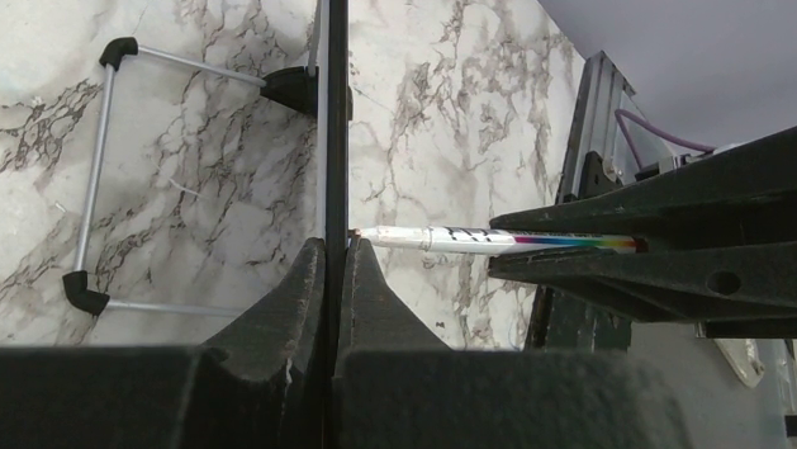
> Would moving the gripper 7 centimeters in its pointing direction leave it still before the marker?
No.
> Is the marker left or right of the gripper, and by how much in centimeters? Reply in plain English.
Laterally, the marker lies away from the gripper tips by 3.5 centimeters to the right.
